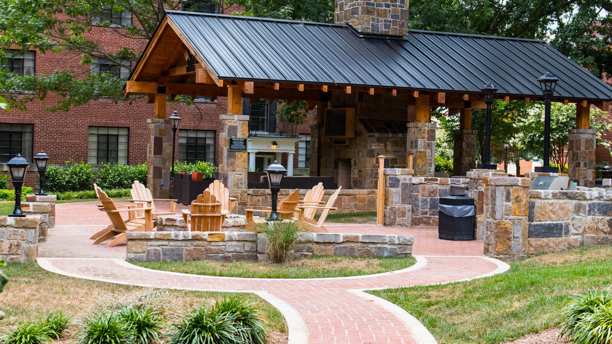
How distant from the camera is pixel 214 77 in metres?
14.9

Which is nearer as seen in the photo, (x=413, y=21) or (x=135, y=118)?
(x=413, y=21)

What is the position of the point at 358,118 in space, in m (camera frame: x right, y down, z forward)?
(1.55, -1.59, 20.55)

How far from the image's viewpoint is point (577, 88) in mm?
19142

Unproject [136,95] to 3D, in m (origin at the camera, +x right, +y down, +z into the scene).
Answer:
(-6.78, -3.08, 27.09)

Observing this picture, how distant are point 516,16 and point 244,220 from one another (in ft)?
61.4

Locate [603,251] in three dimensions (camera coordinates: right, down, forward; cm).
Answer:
(460, 124, 1080)

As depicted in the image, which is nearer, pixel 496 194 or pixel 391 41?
pixel 496 194

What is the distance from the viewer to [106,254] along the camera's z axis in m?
10.7

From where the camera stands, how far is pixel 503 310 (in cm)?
697

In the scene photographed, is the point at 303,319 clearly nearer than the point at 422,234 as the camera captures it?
Yes

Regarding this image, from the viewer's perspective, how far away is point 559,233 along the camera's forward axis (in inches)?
455

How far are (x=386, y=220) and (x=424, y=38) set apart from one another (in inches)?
295

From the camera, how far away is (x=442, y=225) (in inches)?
536

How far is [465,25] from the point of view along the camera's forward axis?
2582cm

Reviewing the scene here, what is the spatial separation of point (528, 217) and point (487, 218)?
64 centimetres

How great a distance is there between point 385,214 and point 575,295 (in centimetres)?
892

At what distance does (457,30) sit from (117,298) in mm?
20557

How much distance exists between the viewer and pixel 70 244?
458 inches

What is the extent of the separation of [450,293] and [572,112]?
32758 mm

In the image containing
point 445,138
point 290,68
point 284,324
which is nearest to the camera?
point 284,324

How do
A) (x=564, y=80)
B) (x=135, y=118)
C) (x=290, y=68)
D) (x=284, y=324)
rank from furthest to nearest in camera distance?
(x=135, y=118)
(x=564, y=80)
(x=290, y=68)
(x=284, y=324)

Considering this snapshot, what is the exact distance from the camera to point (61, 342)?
6037 mm
